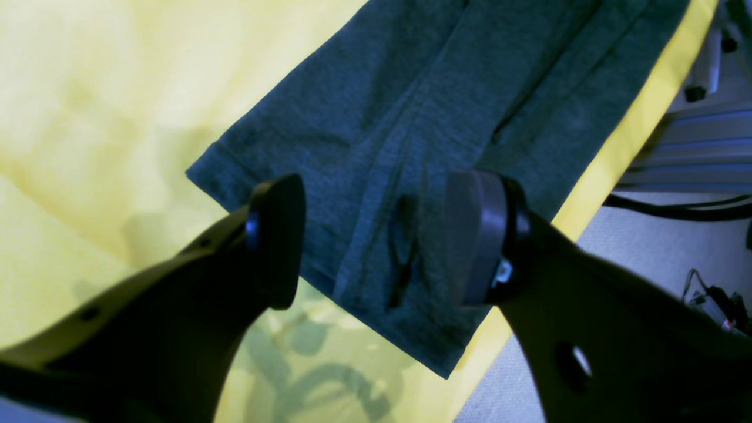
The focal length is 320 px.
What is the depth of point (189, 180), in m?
0.17
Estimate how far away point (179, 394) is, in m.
0.06
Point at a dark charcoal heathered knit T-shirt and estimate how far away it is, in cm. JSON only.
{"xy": [435, 111], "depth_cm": 17.2}
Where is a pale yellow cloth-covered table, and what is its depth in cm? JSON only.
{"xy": [99, 117], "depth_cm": 15.8}
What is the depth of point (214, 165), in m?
0.16
